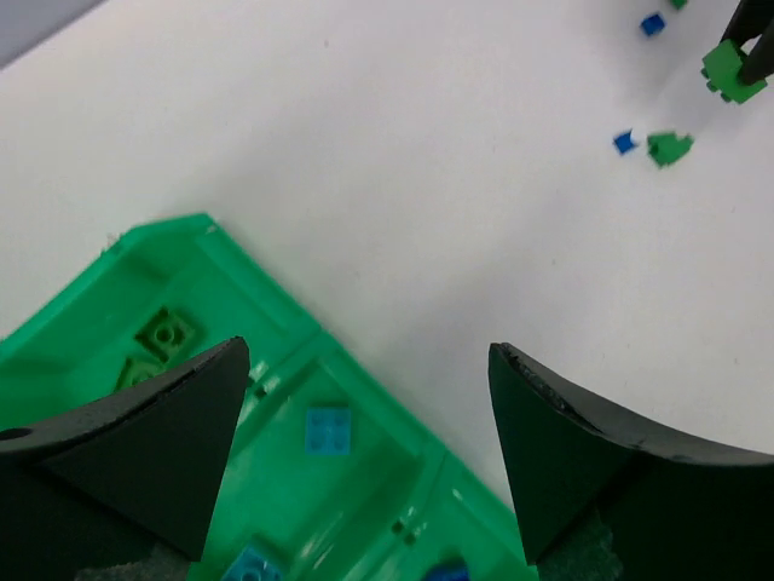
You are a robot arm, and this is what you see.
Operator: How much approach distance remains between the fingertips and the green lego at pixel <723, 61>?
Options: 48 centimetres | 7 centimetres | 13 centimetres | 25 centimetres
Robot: 25 centimetres
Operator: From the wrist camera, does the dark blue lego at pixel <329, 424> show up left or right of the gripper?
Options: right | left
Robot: left
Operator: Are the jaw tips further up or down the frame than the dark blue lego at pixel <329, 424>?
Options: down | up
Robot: up
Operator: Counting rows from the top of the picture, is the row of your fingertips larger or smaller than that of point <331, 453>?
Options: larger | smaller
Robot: smaller
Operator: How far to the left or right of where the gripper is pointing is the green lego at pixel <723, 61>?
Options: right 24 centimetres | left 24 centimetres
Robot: right 24 centimetres
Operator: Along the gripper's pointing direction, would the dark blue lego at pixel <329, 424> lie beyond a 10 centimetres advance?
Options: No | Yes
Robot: No
